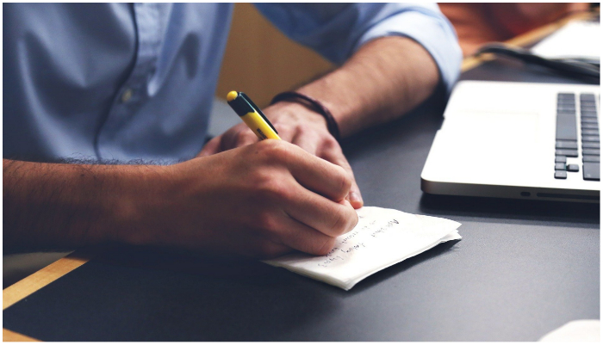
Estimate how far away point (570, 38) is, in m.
1.086
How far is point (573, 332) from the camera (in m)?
0.312
